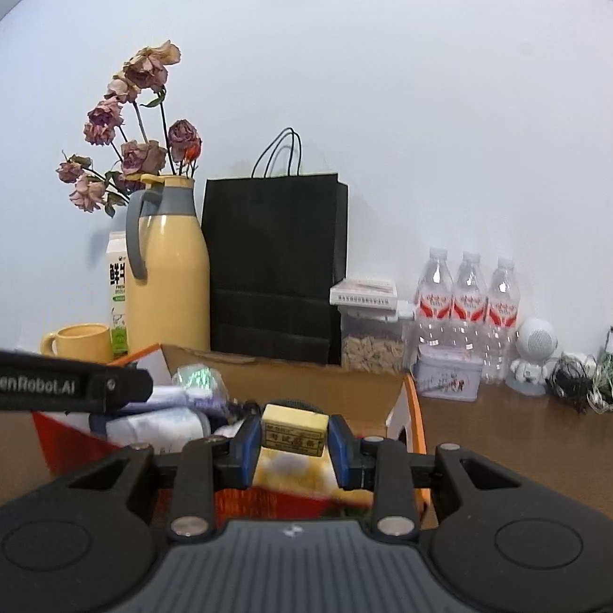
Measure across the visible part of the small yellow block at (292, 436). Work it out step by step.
Actual size ≈ 2.0 cm
Edge pixels: (290, 452), (297, 408)
Size in pixels = sqrt((297 - 290)^2 + (452 - 408)^2) = 45 px
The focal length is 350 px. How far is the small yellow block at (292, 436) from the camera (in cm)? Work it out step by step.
Distance from the camera = focal length * actual size / size in pixels = 350 * 2.0 / 45 = 15.6 cm
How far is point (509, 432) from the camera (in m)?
0.392
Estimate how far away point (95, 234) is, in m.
0.806
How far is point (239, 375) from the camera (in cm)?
43.3
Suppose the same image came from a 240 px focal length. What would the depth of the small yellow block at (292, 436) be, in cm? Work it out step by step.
Distance from the camera = focal length * actual size / size in pixels = 240 * 2.0 / 45 = 10.7 cm
